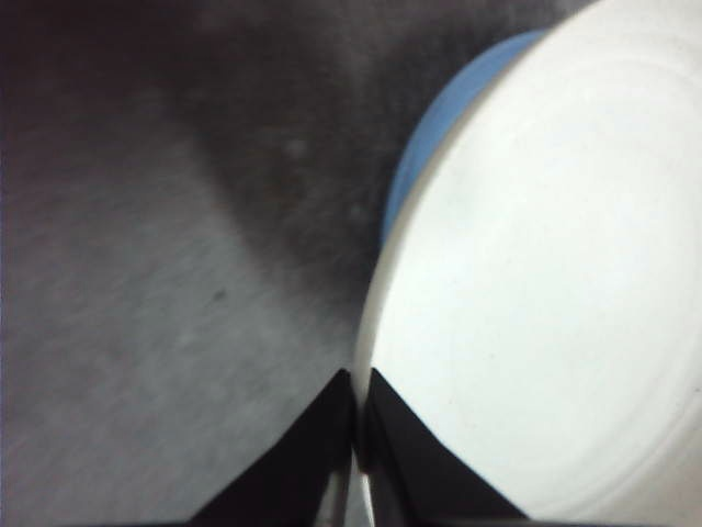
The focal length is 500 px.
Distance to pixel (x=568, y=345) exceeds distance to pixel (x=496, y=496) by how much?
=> Looks like 10.7 centimeters.
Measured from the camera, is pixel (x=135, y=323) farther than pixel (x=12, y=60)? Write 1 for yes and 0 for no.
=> 1
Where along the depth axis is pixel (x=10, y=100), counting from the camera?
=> About 16.5 centimeters from the camera.
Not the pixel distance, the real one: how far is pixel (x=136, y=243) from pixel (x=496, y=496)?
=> They're about 16.4 centimeters apart.
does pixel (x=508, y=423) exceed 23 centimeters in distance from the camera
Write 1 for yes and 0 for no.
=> 0
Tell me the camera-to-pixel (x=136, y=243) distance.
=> Around 19.1 centimeters.
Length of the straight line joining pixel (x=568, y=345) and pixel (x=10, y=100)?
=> They're about 20.8 centimeters apart.
